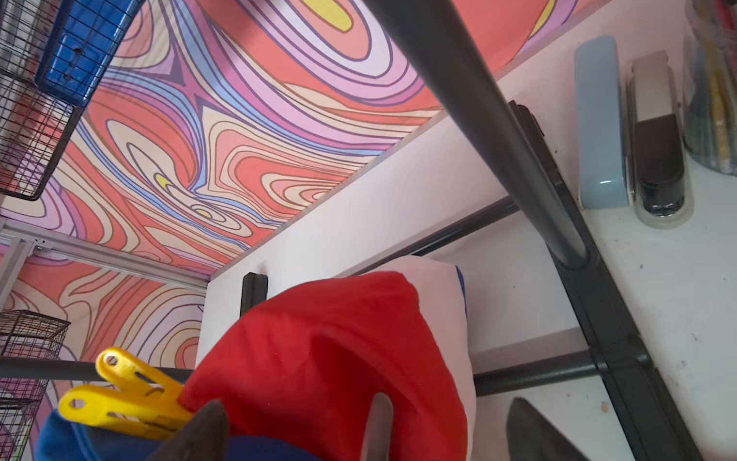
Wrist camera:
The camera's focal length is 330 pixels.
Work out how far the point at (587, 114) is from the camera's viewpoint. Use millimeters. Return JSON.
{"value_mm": 306}

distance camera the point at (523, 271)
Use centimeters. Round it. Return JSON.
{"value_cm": 35}

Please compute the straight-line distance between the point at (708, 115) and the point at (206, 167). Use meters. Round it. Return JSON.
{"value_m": 0.66}

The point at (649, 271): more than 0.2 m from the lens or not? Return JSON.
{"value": true}

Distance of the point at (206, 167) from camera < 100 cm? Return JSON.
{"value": true}

